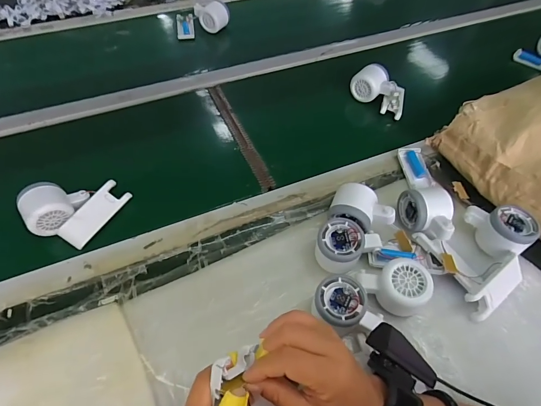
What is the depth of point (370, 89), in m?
0.621
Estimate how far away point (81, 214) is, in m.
0.450
